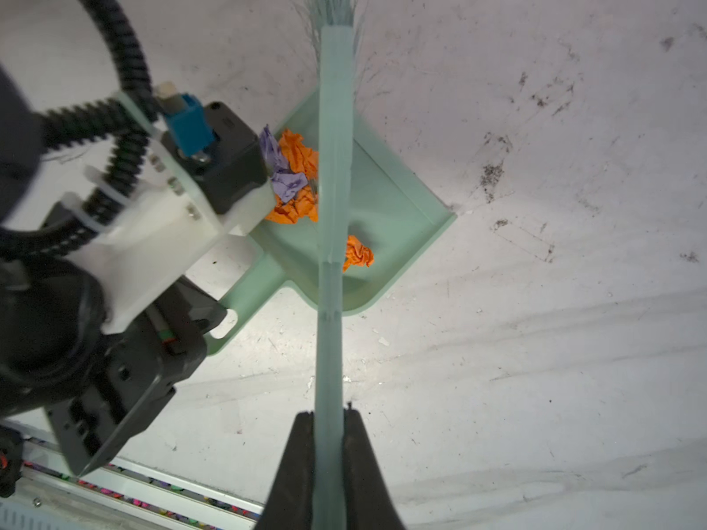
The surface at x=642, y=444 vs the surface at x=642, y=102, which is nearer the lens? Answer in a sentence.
Pretty sure it's the surface at x=642, y=102.
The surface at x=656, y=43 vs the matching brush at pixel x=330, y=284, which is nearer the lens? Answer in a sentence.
Pretty sure it's the matching brush at pixel x=330, y=284.
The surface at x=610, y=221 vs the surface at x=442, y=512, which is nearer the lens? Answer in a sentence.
Pretty sure it's the surface at x=610, y=221.
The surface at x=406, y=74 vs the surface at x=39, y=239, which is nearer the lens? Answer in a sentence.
Pretty sure it's the surface at x=39, y=239.
